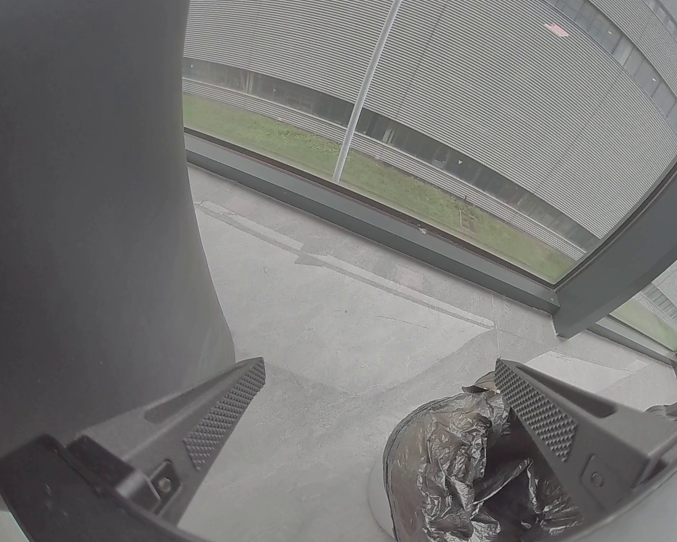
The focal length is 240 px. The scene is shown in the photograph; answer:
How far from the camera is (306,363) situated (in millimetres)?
401

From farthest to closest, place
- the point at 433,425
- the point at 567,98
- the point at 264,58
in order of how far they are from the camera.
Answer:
1. the point at 264,58
2. the point at 567,98
3. the point at 433,425

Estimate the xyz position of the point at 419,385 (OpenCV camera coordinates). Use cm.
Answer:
(14.4, 21.6, 41.7)

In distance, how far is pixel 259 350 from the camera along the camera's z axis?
0.395 metres

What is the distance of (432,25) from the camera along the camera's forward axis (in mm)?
291

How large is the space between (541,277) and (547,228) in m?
0.196

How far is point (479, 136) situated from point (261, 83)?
51.7 centimetres

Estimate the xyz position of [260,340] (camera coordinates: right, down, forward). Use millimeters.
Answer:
(-132, 117, 404)

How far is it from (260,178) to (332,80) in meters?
0.288

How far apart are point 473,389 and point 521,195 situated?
0.485 m

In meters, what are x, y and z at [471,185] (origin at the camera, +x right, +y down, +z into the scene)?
(0.312, -0.199, 0.498)

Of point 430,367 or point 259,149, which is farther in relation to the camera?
point 259,149

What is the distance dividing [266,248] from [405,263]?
331 mm

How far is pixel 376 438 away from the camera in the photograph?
0.350 metres

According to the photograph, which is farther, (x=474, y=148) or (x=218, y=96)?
(x=218, y=96)

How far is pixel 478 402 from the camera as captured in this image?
0.576 feet

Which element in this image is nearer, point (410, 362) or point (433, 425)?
point (433, 425)

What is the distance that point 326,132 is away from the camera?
0.521m

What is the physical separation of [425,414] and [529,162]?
546mm

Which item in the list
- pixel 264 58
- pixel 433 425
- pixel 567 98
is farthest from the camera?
pixel 264 58

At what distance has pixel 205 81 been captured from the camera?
0.499m

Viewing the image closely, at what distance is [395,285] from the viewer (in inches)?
21.42

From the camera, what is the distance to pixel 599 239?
444 mm
